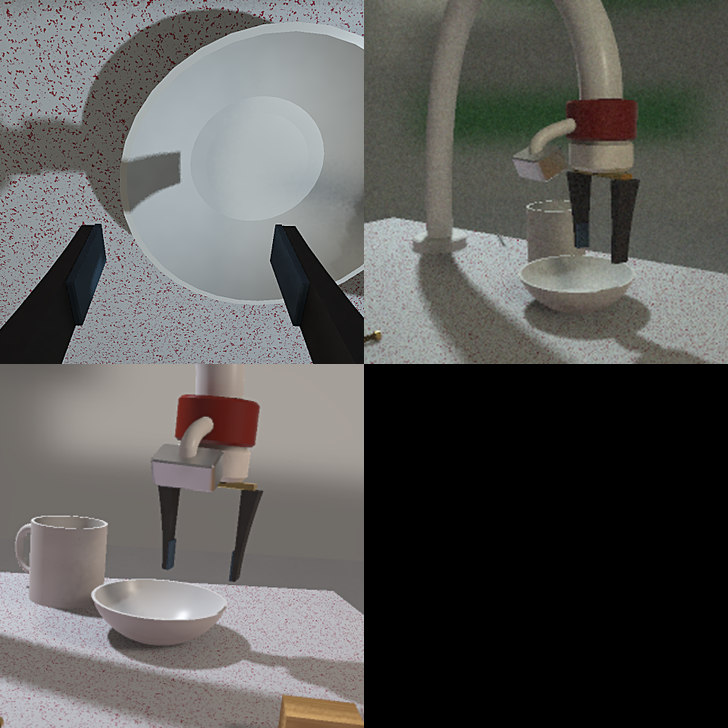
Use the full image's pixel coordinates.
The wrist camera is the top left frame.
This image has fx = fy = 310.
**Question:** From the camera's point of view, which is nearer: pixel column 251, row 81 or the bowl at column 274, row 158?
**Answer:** pixel column 251, row 81

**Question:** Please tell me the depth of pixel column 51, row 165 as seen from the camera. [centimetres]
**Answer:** approx. 17.1 cm

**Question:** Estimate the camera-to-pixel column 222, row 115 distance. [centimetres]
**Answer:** approx. 15.4 cm

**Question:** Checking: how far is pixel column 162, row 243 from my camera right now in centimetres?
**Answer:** approx. 15.7 cm

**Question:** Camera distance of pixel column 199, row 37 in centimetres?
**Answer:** approx. 14.3 cm

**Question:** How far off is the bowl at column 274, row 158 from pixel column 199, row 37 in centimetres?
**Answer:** approx. 7.2 cm

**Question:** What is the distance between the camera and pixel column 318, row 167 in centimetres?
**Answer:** approx. 16.5 cm

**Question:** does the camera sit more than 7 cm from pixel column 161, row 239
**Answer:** yes

